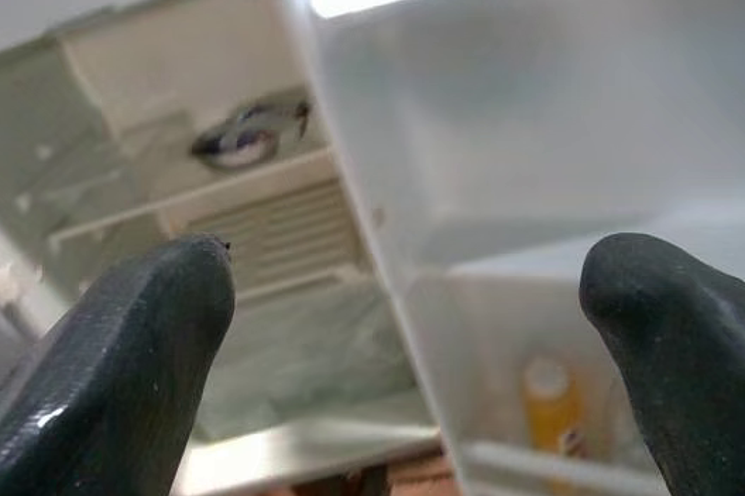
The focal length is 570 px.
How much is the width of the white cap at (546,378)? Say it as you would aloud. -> Forty-one millimetres.
